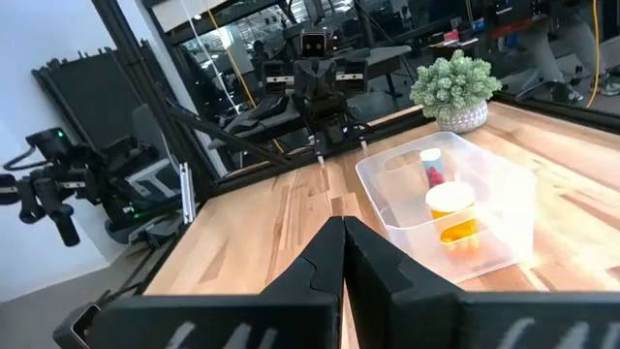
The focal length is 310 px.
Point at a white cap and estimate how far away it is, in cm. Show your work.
Pixel: (450, 197)
Edge pixels: (425, 196), (474, 196)
Size in pixels = 474 − 425 = 49 px
Actual size ≈ 4.5 cm
Depth = focal length × actual size ÷ size in pixels = 310 × 4.5 ÷ 49 = 28.5 cm
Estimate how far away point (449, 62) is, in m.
0.577
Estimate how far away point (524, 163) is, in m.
0.438
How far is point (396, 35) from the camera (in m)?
3.581
